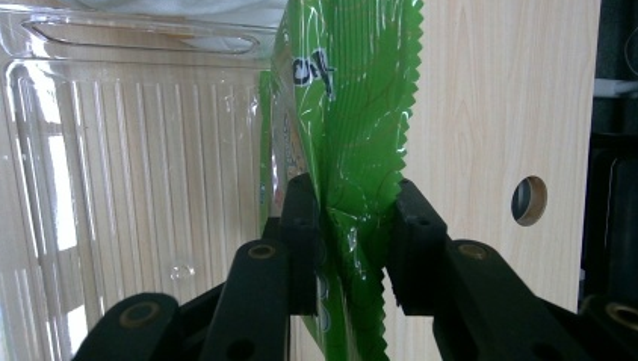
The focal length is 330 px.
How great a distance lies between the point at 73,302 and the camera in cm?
18.8

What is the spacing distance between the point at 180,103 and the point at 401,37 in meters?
0.16

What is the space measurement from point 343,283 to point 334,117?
0.136 feet

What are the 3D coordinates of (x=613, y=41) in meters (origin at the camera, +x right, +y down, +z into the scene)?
(1.089, -0.515, 1.215)

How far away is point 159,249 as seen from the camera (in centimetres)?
20.1

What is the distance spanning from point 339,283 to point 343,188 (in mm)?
25

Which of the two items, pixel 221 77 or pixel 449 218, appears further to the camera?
pixel 449 218

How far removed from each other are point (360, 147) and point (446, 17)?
0.23 m

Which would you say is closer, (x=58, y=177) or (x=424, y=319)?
(x=58, y=177)

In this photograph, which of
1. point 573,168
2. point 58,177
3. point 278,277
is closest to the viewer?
point 278,277

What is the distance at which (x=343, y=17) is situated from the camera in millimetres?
76

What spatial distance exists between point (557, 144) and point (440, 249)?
323 mm

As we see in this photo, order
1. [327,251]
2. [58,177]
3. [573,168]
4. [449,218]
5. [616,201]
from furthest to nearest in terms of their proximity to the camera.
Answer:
[616,201], [573,168], [449,218], [58,177], [327,251]

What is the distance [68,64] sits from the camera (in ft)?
0.57

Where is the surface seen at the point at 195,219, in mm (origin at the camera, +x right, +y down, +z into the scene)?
(-78, 25, 207)

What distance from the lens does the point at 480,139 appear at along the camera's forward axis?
0.28 m

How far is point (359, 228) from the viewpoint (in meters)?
0.08

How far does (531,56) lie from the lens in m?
0.29

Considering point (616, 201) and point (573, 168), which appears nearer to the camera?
point (573, 168)

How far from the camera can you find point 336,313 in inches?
3.41

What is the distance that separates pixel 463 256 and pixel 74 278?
21.1 cm

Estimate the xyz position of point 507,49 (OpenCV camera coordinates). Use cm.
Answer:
(16.2, -11.3, 28.1)

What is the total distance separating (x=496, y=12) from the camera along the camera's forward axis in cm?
27.2
